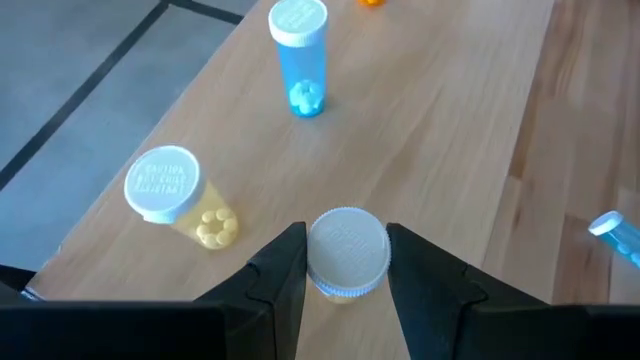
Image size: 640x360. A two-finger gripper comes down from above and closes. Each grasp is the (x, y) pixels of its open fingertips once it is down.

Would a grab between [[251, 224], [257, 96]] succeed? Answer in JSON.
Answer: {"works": false, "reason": "slips"}

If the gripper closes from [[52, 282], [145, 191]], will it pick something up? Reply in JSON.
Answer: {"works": false, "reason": "finger_hits_object"}

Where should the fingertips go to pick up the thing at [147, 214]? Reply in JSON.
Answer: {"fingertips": [[152, 254], [235, 167]]}

